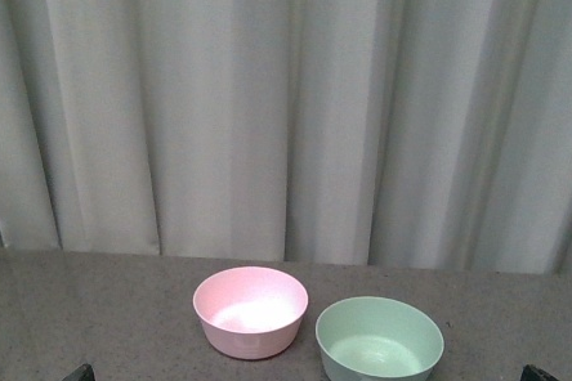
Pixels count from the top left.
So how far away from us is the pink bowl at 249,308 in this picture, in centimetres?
About 58.6 cm
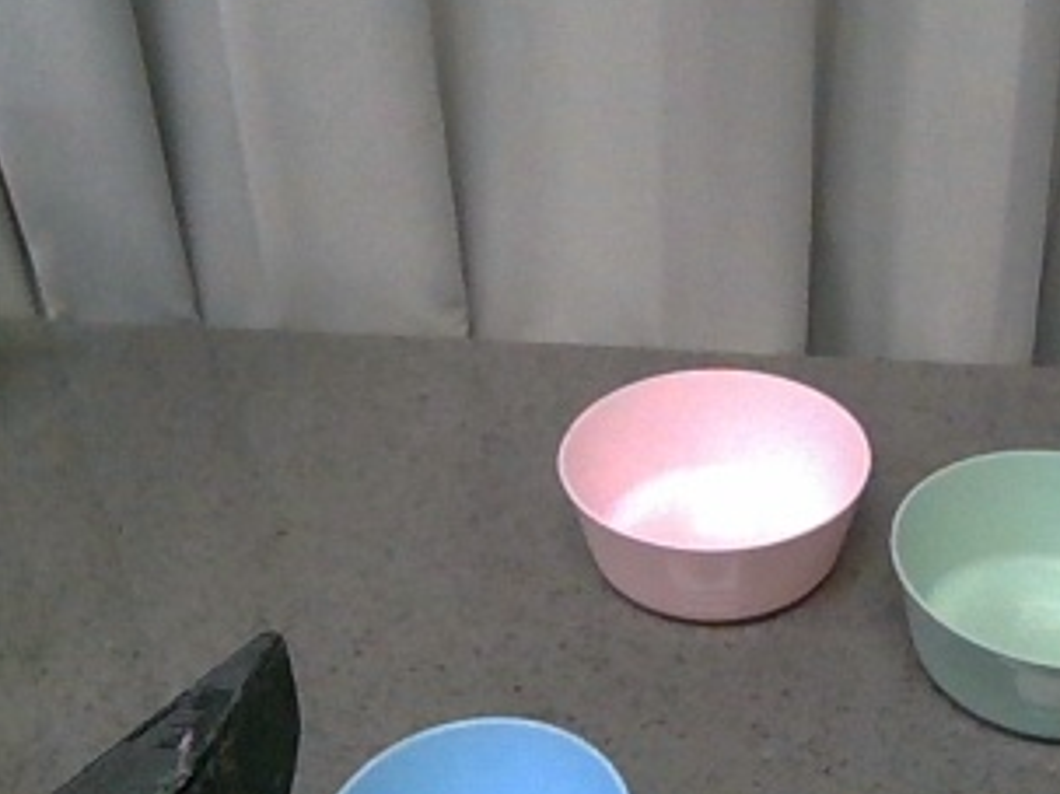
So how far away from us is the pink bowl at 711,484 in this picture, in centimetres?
About 58.7 cm
